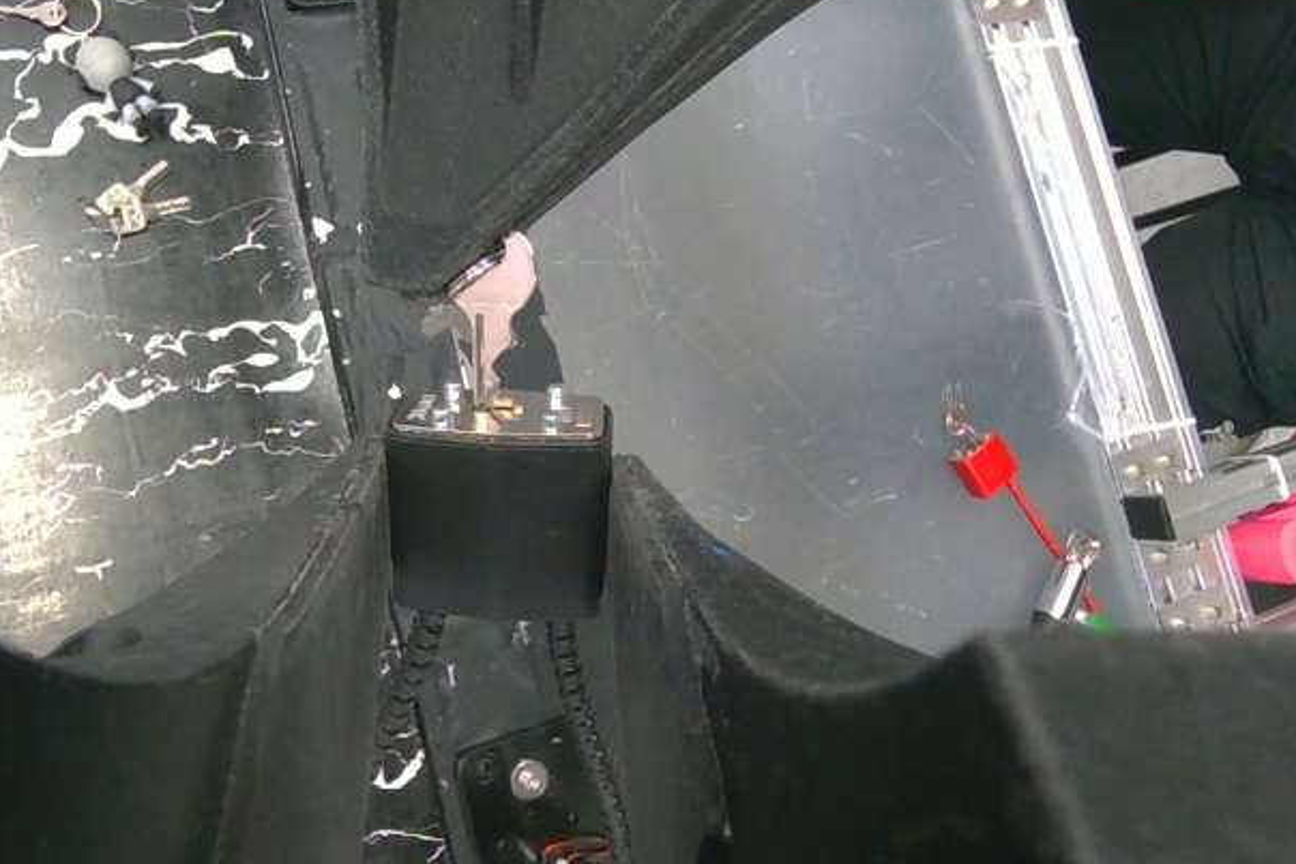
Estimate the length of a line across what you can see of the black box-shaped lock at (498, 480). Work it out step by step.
Real size: about 3.4 cm
Edge pixels: (498, 395), (498, 618)
Apparent size = 618 - 395 = 223 px
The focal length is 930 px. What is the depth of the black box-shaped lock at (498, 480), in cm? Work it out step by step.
Distance from the camera = focal length * real size / apparent size = 930 * 3.4 / 223 = 14.2 cm
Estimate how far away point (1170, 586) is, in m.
0.636
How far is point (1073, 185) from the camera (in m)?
0.674
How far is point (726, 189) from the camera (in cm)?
58.0
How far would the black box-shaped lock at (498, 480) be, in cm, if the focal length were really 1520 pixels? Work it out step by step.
Distance from the camera = focal length * real size / apparent size = 1520 * 3.4 / 223 = 23.2 cm
